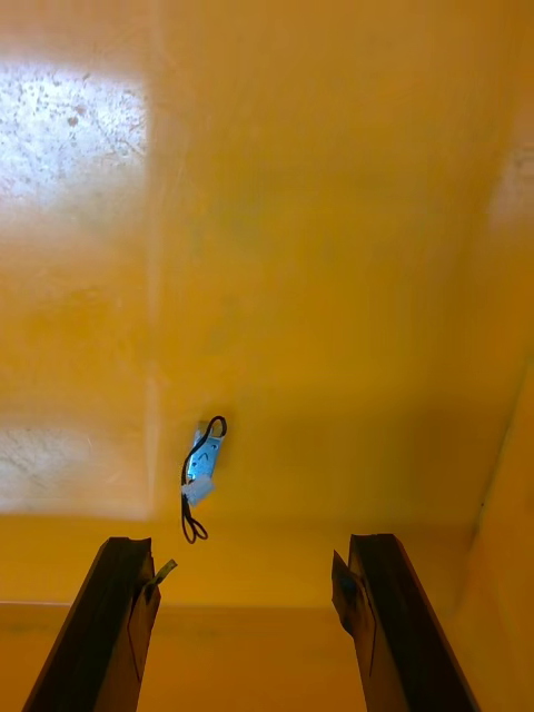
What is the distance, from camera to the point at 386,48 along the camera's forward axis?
141mm

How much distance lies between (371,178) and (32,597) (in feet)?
0.78

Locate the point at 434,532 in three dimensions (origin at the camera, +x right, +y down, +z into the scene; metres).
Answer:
(0.084, 0.089, 0.205)

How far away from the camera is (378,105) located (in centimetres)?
14.7

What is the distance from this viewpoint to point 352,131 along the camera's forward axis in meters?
0.15

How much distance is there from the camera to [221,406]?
179 millimetres

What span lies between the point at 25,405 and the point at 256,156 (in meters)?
0.13

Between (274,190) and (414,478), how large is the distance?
13.8 cm

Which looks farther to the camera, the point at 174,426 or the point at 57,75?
the point at 174,426

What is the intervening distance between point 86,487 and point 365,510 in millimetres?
125

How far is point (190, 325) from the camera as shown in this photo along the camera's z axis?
0.550 feet

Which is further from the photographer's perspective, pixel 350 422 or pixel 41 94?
pixel 350 422

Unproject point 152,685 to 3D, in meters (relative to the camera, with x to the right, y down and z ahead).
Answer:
(-0.043, 0.143, 0.181)

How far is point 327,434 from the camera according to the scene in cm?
18.6

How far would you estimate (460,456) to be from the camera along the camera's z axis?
0.19m

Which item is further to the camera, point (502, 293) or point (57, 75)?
point (502, 293)

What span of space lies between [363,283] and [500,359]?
6.8 cm

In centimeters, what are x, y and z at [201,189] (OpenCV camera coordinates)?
(-1.9, -5.4, 15.2)

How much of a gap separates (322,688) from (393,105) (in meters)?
0.23

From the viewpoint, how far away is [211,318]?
16.7 centimetres

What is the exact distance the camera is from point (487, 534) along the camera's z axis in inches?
7.93
